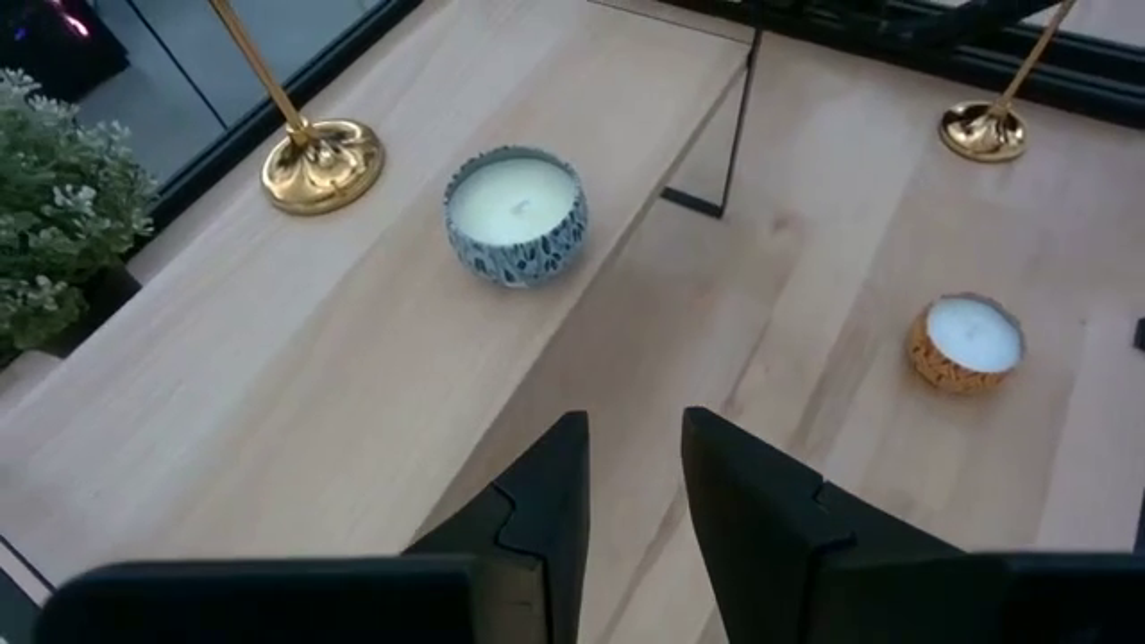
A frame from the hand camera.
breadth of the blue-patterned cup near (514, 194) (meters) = 0.06
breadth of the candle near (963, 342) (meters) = 0.07
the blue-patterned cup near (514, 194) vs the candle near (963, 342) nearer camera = blue-patterned cup
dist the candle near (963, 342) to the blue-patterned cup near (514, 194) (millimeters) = 294
